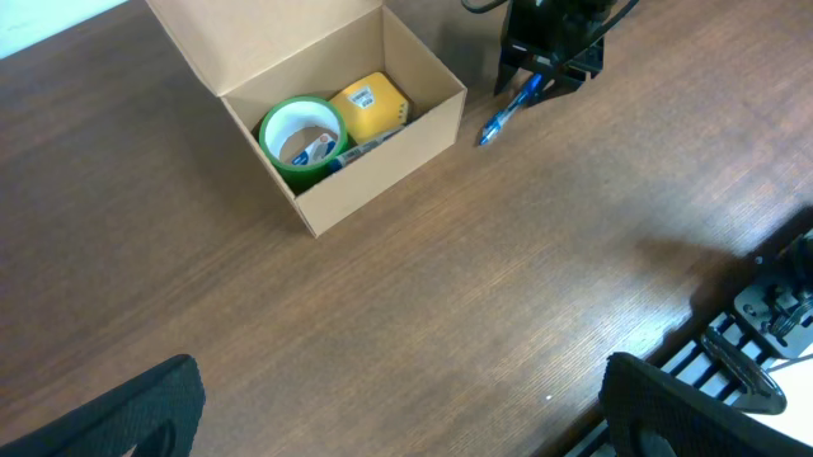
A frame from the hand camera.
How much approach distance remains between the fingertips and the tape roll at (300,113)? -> About 39.2 cm along the axis.
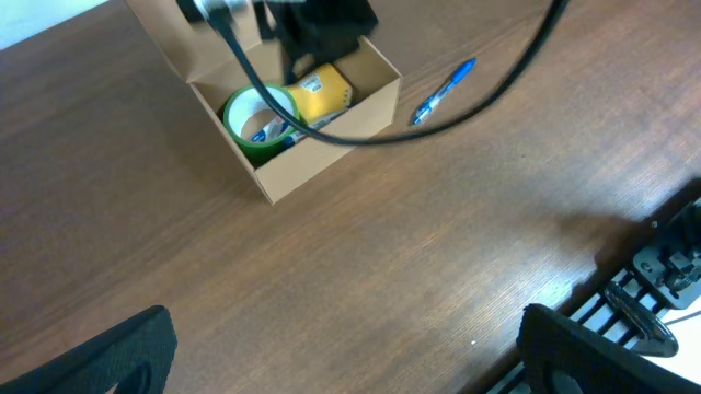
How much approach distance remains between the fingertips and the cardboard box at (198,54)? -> About 34.2 cm along the axis.
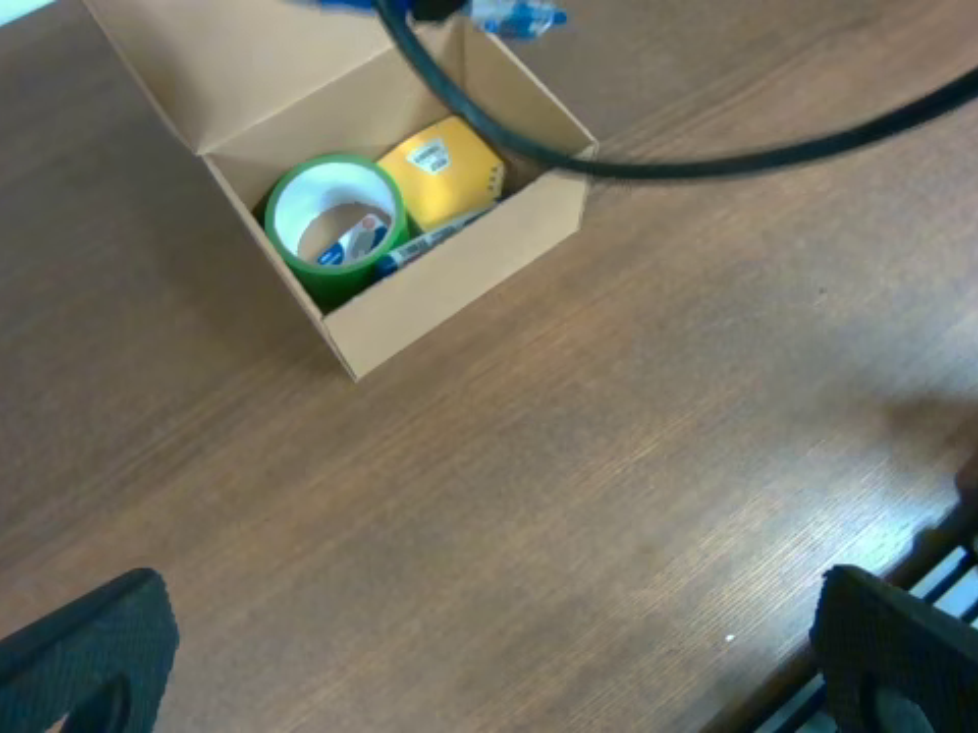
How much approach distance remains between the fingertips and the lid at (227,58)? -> About 35.9 cm along the axis.
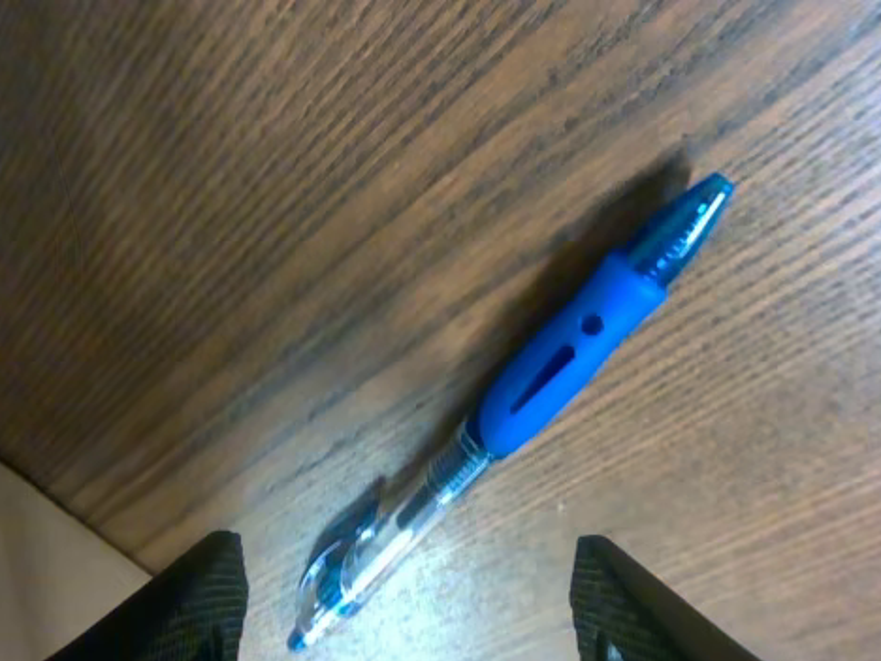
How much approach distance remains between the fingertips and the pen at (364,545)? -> About 3.2 cm along the axis.
